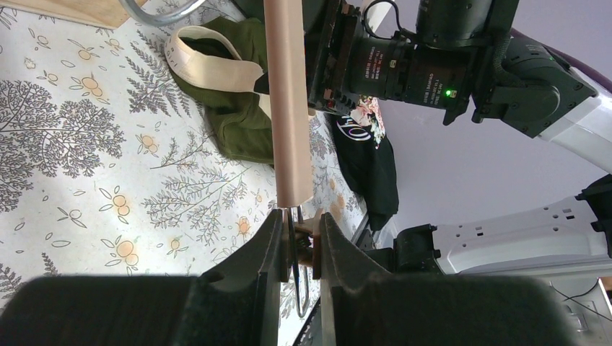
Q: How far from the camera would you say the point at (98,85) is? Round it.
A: The distance between the camera and the point at (98,85) comes out to 0.25 m.
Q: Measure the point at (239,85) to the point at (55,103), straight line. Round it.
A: The vector from the point at (239,85) to the point at (55,103) has a length of 0.18 m.
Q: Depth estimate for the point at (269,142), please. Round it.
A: Looking through the camera, the point at (269,142) is about 0.38 m away.
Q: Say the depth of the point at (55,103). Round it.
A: From the viewpoint of this photo, the point at (55,103) is 0.22 m away.
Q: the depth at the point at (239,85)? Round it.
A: In camera coordinates, the point at (239,85) has a depth of 0.35 m.
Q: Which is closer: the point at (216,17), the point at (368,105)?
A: In the comparison between the point at (216,17) and the point at (368,105), the closer to the camera is the point at (216,17).
